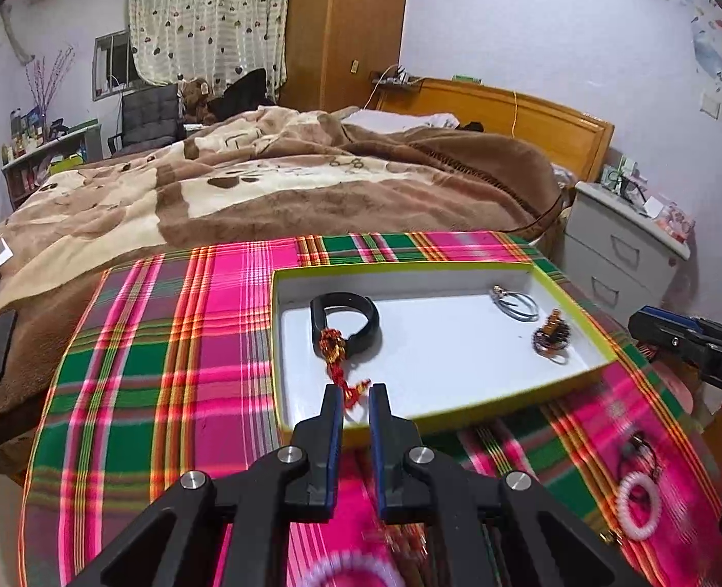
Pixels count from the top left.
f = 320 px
A string stretched from the surface at <120, 497> to the surface at <495, 326> would measure 328 mm.
Of the surface at <193, 109> and the surface at <529, 216>, the one in front from the camera's view is the surface at <529, 216>.
Of the pair the surface at <245, 157> and the surface at <499, 117>, the one farther out is the surface at <499, 117>.
The range from the camera to the surface at <497, 156> is 835 mm.
Checking the surface at <495, 326> against the surface at <120, 497>, the farther from the camera turns out to be the surface at <495, 326>.
Straight-line distance, the surface at <193, 109> to the surface at <499, 117>: 2016 mm.
